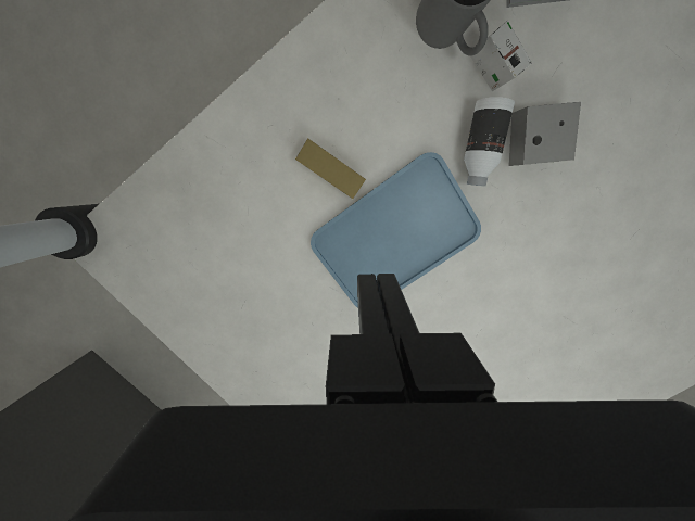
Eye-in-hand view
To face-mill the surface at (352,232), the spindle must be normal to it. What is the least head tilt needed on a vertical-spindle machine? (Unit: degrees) ~0 degrees
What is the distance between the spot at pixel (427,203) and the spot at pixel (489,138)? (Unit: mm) ~133 mm
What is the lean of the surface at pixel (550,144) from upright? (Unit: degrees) ~90 degrees
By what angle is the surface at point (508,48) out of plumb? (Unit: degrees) ~90 degrees
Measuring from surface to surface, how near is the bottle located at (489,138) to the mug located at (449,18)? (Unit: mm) ~58 mm
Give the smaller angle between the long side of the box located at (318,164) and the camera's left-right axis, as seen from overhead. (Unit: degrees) ~34 degrees
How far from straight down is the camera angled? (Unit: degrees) ~16 degrees
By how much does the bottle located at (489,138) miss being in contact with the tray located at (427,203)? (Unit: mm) ~12 mm
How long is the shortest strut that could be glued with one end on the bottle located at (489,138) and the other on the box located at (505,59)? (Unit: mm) ~23 mm
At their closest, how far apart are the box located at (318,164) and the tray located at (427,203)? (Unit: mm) ~8 mm
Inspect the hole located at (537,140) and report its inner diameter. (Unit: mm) ~15 mm
